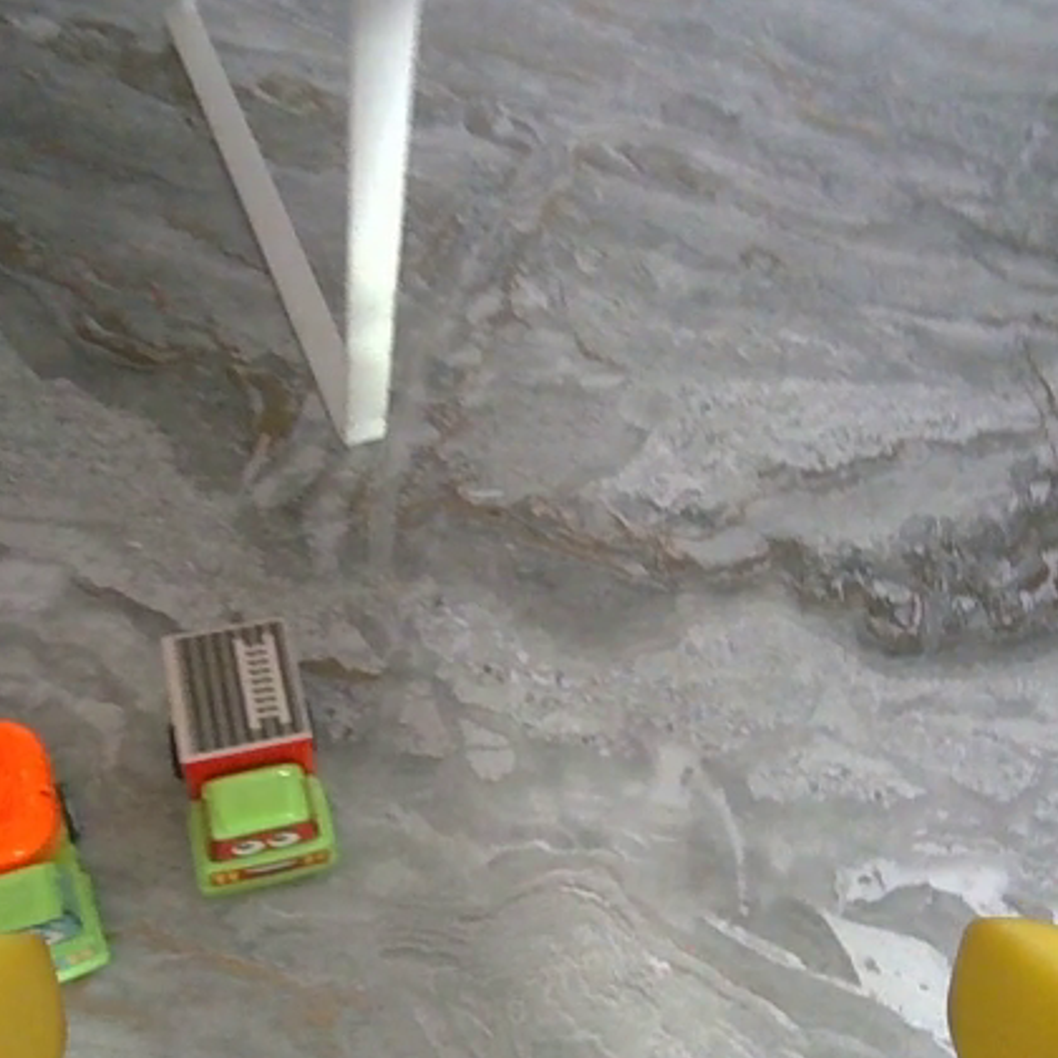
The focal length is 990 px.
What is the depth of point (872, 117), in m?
0.39
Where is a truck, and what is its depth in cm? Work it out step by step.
Pixel: (260, 830)
Opposite edges: (218, 627), (270, 881)
Apparent size = sqrt((270 - 218)^2 + (881 - 627)^2) = 259 px
Physical size ≈ 5.6 cm
Depth = focal length * physical size / apparent size = 990 * 5.6 / 259 = 21.4 cm
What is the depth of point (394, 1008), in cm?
21.1
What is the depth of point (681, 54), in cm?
39.2
